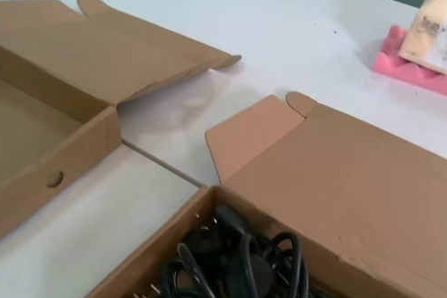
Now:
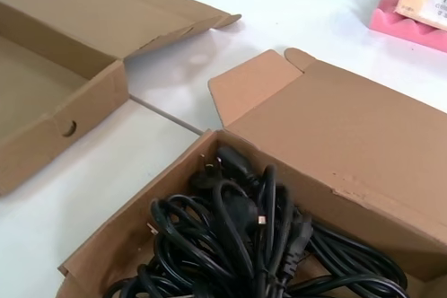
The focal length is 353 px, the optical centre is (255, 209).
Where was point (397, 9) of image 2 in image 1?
[400, 53]
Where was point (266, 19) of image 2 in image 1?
[266, 60]
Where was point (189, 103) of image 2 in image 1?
[185, 149]
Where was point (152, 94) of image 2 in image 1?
[146, 139]
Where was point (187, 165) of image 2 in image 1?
[180, 226]
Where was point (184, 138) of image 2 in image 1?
[178, 188]
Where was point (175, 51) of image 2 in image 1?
[172, 93]
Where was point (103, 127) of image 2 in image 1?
[93, 175]
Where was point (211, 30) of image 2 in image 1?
[210, 71]
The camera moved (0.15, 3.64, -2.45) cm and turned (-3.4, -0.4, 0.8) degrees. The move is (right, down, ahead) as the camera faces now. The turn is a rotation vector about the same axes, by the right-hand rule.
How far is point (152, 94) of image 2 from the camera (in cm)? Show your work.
Same point in image 1: (146, 139)
Lens distortion: small
With the camera's turn undone = (146, 139) rotated by (3.4, 0.4, -0.8) degrees = (146, 119)
Shift in y = 119 − 94 = 25 px
Pixels from centre = 119 − 209 = -90 px
Depth = (focal length × move down − pixels from centre × move ahead) ÷ shift = (353 × 3.64 − (-90) × (-2.45)) ÷ 25 = (1284.92 − 220.5) ÷ 25 = 1064.42 ÷ 25 = 42.6 cm
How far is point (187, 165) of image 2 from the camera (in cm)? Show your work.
Same point in image 1: (180, 226)
Lens distortion: small
With the camera's turn undone = (180, 226) rotated by (3.4, 0.4, -0.8) degrees = (183, 206)
Shift in y = 206 − 165 = 41 px
Pixels from centre = 206 − 209 = -3 px
Depth = (focal length × move down − pixels from centre × move ahead) ÷ shift = (353 × 3.64 − (-3) × (-2.45)) ÷ 41 = (1284.92 − 7.35) ÷ 41 = 1277.57 ÷ 41 = 31.2 cm
